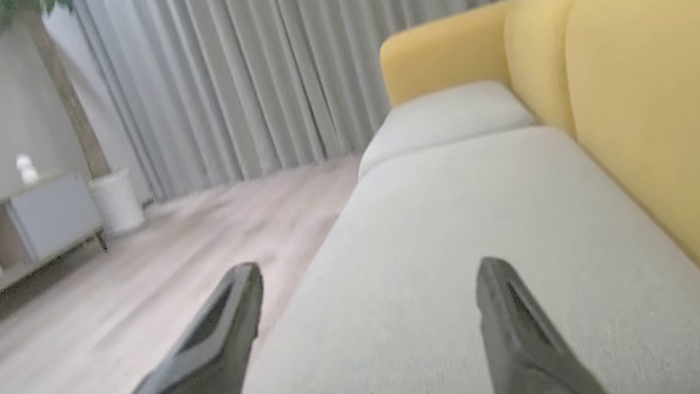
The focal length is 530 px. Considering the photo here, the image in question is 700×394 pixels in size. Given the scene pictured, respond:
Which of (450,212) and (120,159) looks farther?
(120,159)

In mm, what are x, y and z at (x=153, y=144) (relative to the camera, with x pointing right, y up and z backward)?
(-1420, 375, -3912)

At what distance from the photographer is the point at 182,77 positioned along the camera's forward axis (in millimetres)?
3744

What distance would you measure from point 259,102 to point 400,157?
8.023 ft

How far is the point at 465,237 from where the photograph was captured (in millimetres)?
774

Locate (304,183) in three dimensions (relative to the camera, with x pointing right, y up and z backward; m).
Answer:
(-0.272, 0.078, -3.216)

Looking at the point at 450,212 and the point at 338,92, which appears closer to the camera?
the point at 450,212

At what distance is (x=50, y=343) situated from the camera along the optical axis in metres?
1.888

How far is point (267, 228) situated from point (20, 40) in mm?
2037

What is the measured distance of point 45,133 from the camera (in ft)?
10.587

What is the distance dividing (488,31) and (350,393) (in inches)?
90.05

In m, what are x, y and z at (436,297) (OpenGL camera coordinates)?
(0.103, -0.120, -0.626)

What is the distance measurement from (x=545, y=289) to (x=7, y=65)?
134.25 inches

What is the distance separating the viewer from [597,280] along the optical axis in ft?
1.889

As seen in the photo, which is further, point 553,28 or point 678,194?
point 553,28

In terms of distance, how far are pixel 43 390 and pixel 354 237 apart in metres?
1.215

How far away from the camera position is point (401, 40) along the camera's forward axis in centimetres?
270.3

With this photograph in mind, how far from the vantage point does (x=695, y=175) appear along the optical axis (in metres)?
0.628

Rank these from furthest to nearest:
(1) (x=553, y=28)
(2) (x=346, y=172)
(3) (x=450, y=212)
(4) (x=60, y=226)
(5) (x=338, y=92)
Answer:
(5) (x=338, y=92)
(2) (x=346, y=172)
(4) (x=60, y=226)
(1) (x=553, y=28)
(3) (x=450, y=212)

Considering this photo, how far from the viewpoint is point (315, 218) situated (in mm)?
2425

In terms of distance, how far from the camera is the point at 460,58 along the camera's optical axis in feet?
8.476

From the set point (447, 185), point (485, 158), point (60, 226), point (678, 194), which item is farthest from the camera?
point (60, 226)

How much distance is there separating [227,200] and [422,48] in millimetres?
1532
